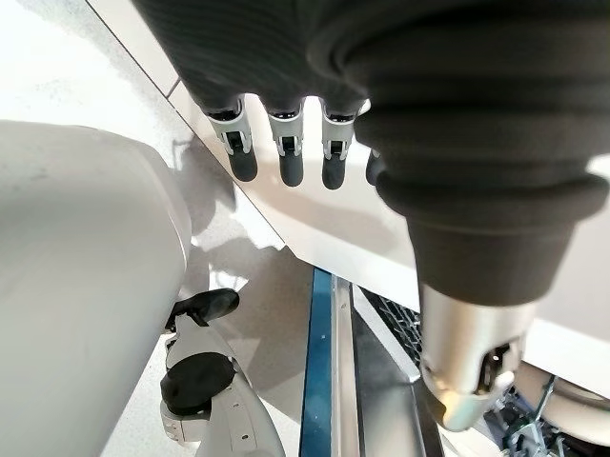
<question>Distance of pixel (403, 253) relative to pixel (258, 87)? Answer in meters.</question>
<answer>Roughly 0.301 m</answer>
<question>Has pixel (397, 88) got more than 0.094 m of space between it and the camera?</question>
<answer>No</answer>
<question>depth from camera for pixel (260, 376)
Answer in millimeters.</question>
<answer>Roughly 822 mm</answer>
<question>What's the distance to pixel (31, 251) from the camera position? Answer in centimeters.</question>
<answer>Roughly 12.5 cm</answer>
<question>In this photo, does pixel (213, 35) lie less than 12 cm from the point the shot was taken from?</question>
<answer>Yes</answer>
